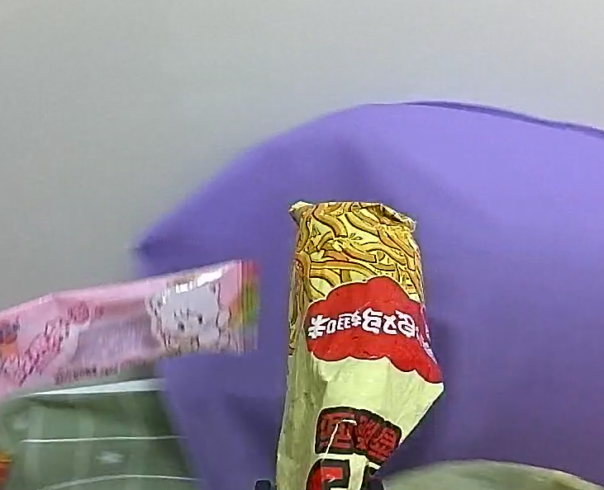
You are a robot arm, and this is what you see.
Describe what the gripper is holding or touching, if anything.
The gripper appears to be holding a yellow and cream snack packet with a red label.
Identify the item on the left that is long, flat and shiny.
It is a pink packaged snack with a white cartoon cat-like character on its wrapper.
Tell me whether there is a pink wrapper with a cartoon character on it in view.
Yes, there is.
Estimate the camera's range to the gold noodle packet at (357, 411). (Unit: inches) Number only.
4.0
